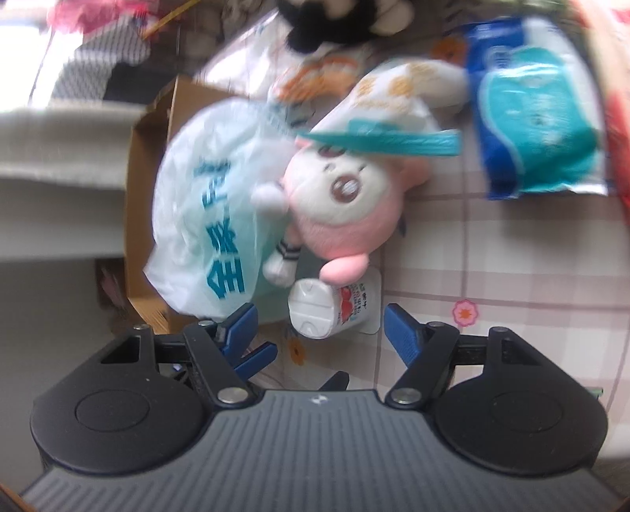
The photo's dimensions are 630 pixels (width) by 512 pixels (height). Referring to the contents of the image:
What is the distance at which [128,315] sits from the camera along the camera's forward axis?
1.105 meters

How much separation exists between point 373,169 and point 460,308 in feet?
0.410

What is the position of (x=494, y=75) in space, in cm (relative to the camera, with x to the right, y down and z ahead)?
(11.2, -10.6, 14.1)

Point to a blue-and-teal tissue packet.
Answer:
[535,130]

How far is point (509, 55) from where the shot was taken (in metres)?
0.128

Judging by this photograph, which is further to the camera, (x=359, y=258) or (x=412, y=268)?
(x=412, y=268)

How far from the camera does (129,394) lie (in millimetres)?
49

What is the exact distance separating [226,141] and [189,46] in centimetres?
163.5

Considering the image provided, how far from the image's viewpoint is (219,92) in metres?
0.357

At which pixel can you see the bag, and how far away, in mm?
(212, 208), 211 mm

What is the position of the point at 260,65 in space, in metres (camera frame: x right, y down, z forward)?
(-0.084, -0.252, 0.363)

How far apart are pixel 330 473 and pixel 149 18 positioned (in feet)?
6.686

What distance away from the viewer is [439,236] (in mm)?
217

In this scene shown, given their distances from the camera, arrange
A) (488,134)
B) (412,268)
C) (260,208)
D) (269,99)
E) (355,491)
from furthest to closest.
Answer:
(269,99) → (412,268) → (260,208) → (488,134) → (355,491)

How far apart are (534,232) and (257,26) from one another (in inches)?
18.08

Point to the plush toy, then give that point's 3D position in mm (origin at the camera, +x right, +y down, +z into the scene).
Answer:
(342, 212), at (15, -18, 189)

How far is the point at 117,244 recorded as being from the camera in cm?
84.5

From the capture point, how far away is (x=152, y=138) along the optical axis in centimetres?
52.4

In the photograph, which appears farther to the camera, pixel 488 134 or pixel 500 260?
pixel 500 260

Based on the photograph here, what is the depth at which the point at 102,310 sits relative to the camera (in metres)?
1.145

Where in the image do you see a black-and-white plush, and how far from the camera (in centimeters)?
(335, 19), 18.6 centimeters
